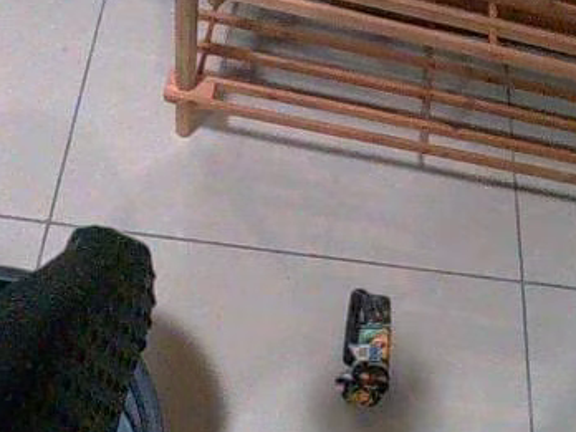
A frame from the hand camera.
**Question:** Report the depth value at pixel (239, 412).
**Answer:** 0.672 m.

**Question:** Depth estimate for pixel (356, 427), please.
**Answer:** 0.681 m.

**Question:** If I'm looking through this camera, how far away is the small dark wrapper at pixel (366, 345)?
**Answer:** 0.688 m.

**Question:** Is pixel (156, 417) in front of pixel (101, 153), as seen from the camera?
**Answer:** Yes.

